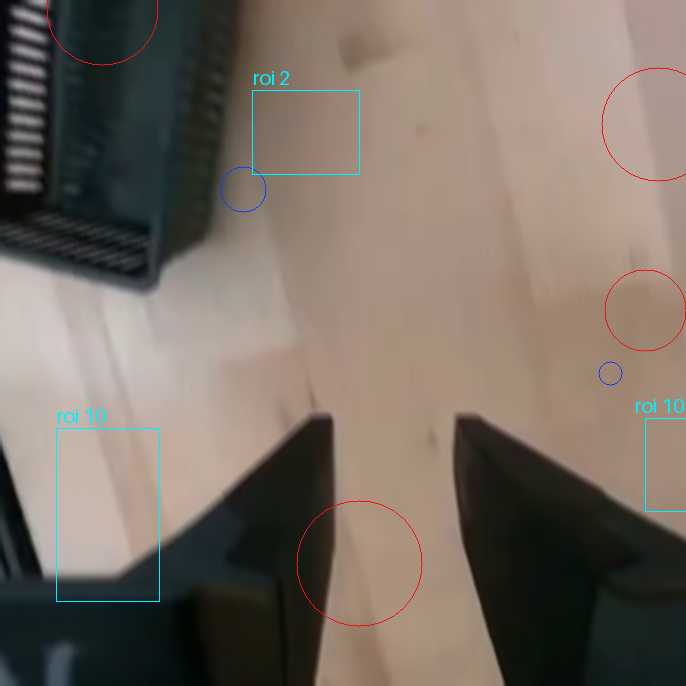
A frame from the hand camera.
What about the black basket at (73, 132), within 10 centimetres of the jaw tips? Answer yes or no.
No.

